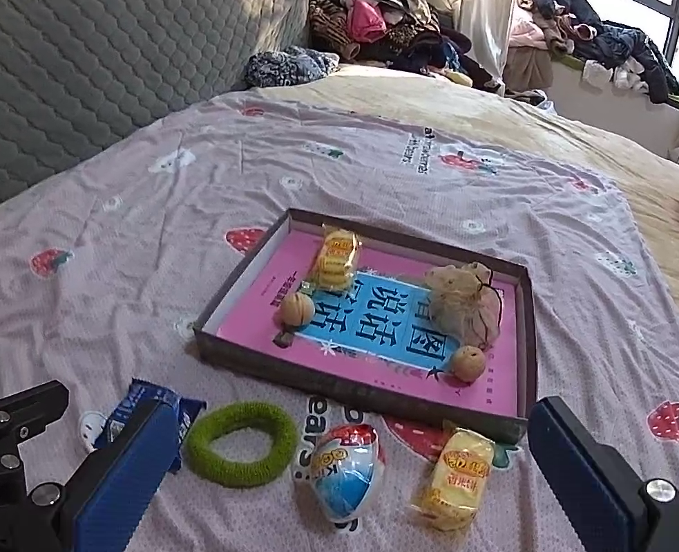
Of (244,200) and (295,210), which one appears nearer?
(295,210)

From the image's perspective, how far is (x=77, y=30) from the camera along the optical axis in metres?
0.598

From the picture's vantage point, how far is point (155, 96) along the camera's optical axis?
2.845ft

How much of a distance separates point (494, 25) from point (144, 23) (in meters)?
2.054

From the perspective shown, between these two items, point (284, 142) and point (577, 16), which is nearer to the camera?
point (284, 142)

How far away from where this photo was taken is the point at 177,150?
684 millimetres

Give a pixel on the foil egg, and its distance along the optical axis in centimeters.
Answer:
(345,470), 24.1 centimeters

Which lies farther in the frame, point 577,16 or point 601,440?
point 577,16

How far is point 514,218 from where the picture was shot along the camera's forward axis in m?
0.590

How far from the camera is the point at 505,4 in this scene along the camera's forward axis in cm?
197.9

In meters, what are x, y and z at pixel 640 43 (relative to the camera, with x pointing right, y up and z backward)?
(1.998, 1.574, -1.987)

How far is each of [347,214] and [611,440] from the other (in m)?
0.420

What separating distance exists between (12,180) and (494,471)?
0.796 m

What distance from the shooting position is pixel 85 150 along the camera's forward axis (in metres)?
0.705

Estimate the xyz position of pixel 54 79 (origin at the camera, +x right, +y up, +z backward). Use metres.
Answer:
(-0.526, 0.358, -0.589)

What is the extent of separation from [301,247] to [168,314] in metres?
0.180

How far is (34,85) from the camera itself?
1.797ft

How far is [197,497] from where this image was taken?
0.256 meters
